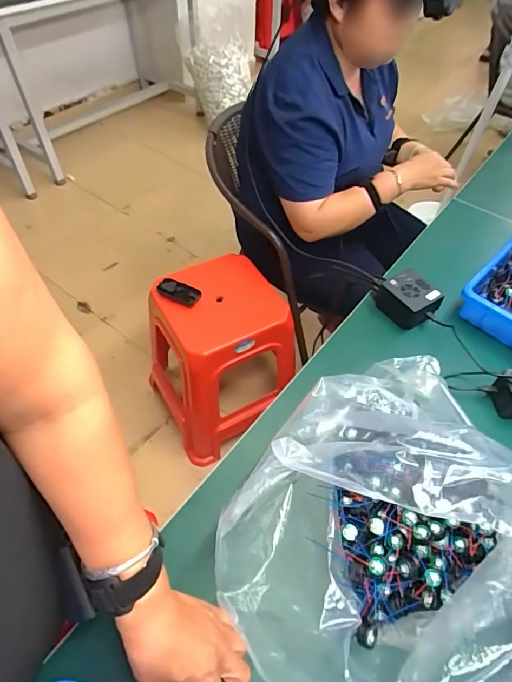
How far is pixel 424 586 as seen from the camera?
1.370 ft

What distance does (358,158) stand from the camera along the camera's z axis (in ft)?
3.297

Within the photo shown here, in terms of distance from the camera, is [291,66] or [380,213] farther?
[380,213]

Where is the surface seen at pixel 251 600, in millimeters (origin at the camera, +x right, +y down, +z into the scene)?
(-5, 254, 416)

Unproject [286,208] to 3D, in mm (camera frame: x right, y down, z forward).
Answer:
(69, -304, 977)

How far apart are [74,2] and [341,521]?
270.5 cm

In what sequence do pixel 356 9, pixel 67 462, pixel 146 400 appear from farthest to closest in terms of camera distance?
1. pixel 146 400
2. pixel 356 9
3. pixel 67 462

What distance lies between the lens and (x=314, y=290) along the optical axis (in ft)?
3.650

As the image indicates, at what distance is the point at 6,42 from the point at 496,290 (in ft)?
7.027

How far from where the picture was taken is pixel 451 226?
40.45 inches

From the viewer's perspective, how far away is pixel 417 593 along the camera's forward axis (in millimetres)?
417

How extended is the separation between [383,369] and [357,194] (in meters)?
0.506

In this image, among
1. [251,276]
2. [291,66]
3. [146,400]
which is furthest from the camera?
[146,400]

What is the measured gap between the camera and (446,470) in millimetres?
325

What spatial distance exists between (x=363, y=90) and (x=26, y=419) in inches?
42.53

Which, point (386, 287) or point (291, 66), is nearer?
point (386, 287)

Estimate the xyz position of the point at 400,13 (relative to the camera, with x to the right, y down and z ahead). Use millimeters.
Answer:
(254, -576, 745)

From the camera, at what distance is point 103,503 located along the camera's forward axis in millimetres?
313

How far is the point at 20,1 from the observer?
2.072 metres

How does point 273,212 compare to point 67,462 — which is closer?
point 67,462

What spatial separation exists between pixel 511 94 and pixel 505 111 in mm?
255

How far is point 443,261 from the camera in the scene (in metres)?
1.127

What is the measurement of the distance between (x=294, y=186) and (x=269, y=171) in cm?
7.4
